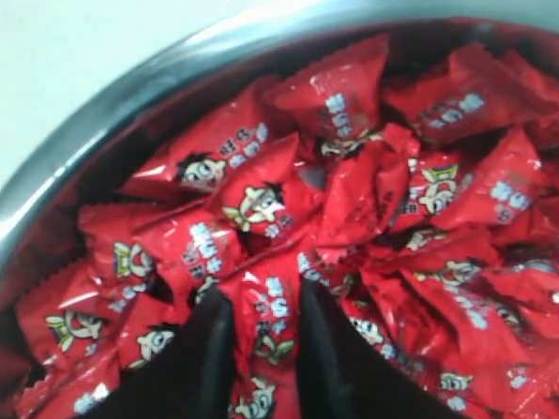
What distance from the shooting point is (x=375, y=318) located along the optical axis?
0.125 meters

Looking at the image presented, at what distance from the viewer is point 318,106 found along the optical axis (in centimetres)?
10.8

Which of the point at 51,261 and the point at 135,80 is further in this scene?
the point at 51,261

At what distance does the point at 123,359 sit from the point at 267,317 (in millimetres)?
41

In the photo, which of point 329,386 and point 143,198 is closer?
point 329,386

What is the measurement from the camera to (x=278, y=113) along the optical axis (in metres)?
0.111

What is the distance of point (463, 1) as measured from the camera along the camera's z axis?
0.092m

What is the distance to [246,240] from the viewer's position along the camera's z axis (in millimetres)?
125

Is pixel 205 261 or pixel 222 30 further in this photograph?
pixel 205 261

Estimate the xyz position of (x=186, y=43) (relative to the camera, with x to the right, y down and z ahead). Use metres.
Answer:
(-0.018, -0.032, 0.088)

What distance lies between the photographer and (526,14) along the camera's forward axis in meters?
0.095

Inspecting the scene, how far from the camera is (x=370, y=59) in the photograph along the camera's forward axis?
10.2cm

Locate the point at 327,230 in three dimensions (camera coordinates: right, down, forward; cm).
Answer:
(1.2, 0.5, 11.7)

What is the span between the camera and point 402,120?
0.382 ft

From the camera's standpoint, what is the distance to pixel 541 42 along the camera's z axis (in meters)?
0.101

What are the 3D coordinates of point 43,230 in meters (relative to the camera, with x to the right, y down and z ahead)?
(-0.053, 0.005, 0.104)

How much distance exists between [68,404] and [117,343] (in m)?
0.017

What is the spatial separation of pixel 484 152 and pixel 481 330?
0.044m

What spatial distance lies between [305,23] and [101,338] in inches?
3.66

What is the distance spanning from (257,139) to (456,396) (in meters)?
0.093
